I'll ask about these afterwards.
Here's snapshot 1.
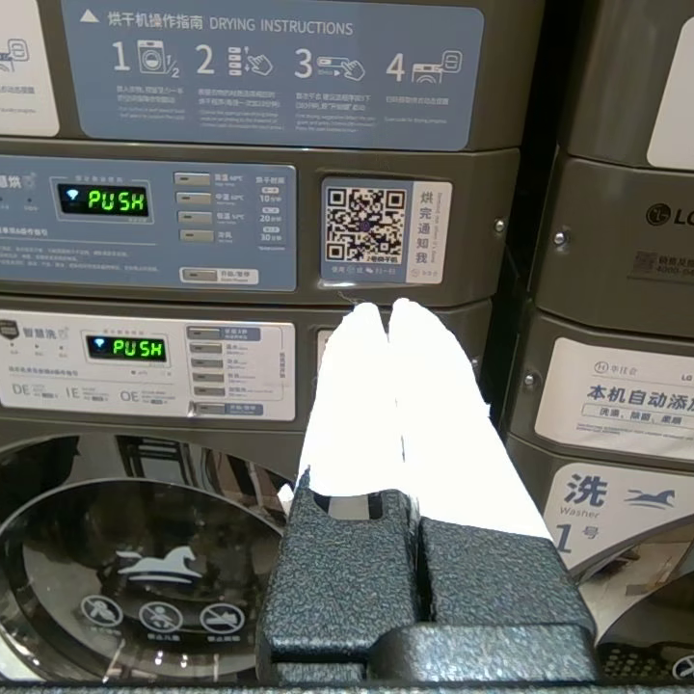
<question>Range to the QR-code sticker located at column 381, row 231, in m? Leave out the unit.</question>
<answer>0.496</answer>
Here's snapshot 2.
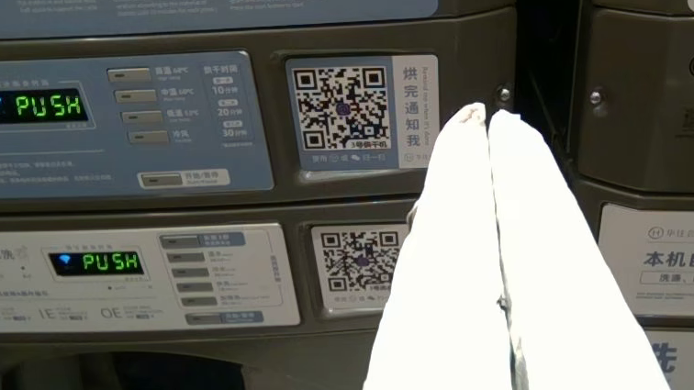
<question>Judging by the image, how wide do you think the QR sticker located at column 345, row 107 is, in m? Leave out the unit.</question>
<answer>0.100</answer>
